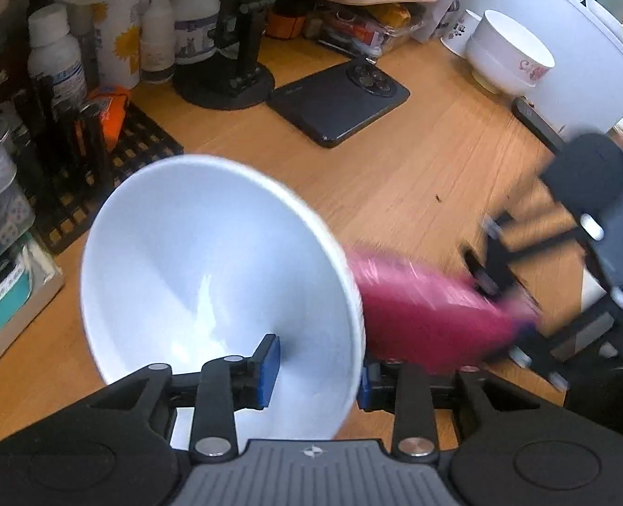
Query: The spot at pixel (239,78) or the spot at pixel (369,375): which one is farther away from the camera?
Result: The spot at pixel (239,78) sits farther back.
Query: If you measured straight from the spot at pixel (349,426) to the spot at pixel (404,288) with a ruler, what would you get?
Result: It's about 9.4 cm.
Query: What's the range from the camera to the spot at pixel (404,288)?
Result: Estimated at 12.7 cm.
